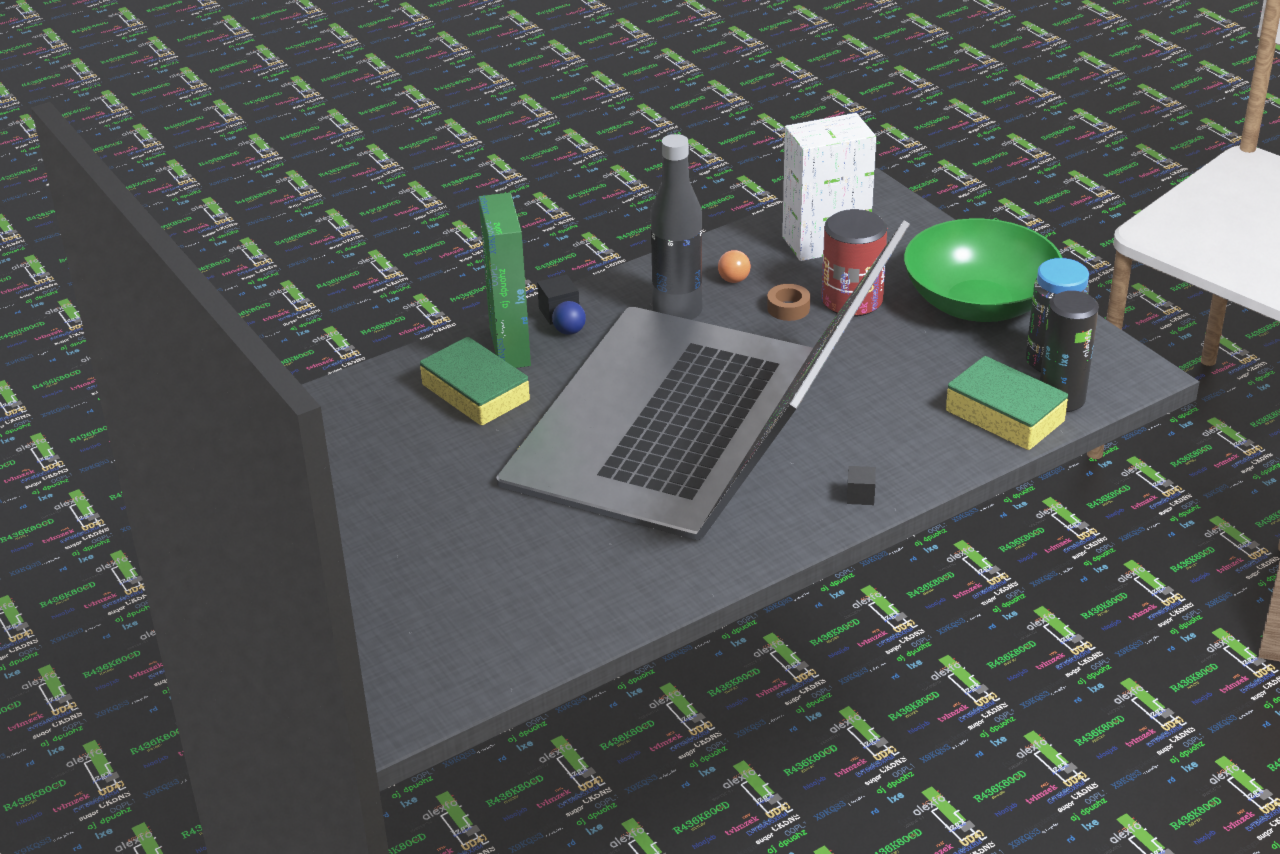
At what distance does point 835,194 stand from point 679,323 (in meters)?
0.26

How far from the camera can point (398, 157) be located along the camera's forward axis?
4.46 metres

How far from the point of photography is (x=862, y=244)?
2.33m

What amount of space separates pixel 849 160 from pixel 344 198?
210.7 cm

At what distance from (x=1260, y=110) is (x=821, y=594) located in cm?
113.4

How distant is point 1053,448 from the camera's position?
2187 millimetres

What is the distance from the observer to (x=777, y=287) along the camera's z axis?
2.41m

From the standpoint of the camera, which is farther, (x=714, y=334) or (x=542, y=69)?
(x=542, y=69)

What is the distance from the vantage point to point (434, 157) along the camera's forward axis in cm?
445.5

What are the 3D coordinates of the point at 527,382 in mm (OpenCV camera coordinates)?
(-127, -50, 2261)

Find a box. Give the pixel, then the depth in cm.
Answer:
(505, 278), 225.0 cm

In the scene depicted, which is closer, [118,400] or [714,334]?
[118,400]

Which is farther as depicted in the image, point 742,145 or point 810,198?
point 742,145

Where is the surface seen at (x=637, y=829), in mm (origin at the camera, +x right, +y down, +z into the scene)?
(-4, 586, 2906)

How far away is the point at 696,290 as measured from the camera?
237.9 cm

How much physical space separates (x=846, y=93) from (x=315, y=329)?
1.45m

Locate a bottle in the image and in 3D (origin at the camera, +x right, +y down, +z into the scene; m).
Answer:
(676,236), at (0.042, -0.221, 2.320)

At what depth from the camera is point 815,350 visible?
218.1cm

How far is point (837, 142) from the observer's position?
7.892 feet
